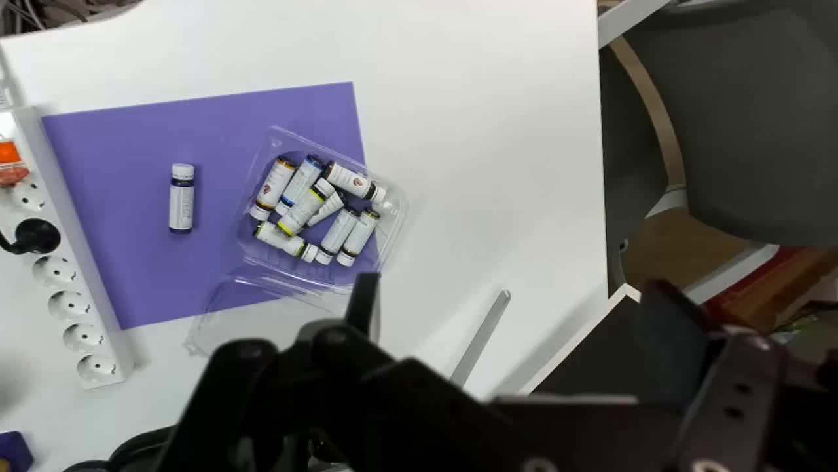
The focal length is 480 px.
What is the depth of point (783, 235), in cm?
92.6
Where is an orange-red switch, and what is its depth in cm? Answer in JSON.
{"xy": [8, 151], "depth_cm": 47.1}
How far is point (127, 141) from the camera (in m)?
0.527
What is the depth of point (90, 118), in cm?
51.0
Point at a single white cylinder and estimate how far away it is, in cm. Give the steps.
Location: (182, 202)
Edge pixels: (180, 231), (183, 163)
Apparent size = √((183 − 180)² + (231 − 163)²) = 68 px
Real size ≈ 7.7 cm
Depth = focal length × real size ÷ apparent size = 480 × 7.7 ÷ 68 = 54.4 cm
